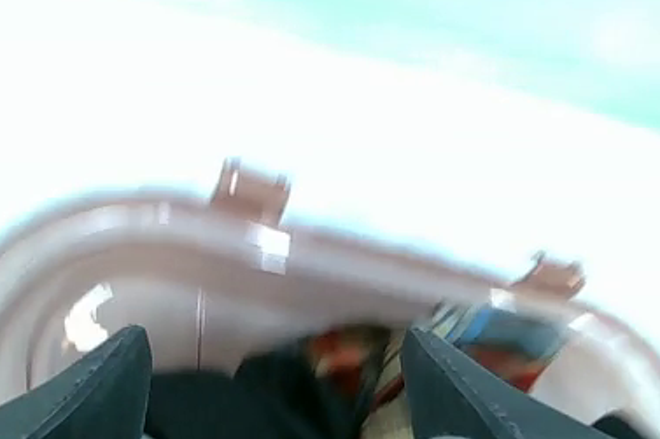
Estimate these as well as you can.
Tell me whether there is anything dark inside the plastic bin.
Yes, there is dark material inside the bin.
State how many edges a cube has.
A cube has 12 edges.
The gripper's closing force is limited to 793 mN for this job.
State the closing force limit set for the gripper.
The closing force limit is 793 mN.
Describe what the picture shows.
A blurry close-up shows a pale pinkish plastic bin holding dark and multicolored items on a bright white surface, with two dark gripper fingers at the bottom.
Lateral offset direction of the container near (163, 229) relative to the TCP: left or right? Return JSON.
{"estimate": "left"}
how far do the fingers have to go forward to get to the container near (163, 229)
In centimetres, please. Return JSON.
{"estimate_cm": 15.2}
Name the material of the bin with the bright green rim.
The rim is pale pinkish, not green; it looks like plastic.
